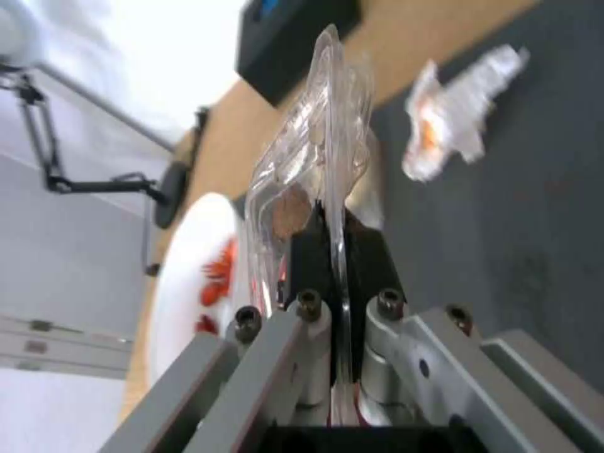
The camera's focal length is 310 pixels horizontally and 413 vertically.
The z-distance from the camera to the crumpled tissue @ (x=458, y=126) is 262 mm.
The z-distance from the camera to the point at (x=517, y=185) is 249 mm.
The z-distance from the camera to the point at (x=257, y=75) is 507 mm.
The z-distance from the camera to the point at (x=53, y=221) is 995 mm.
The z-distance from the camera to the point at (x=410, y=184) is 315 mm.
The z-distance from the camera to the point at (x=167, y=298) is 485 mm.
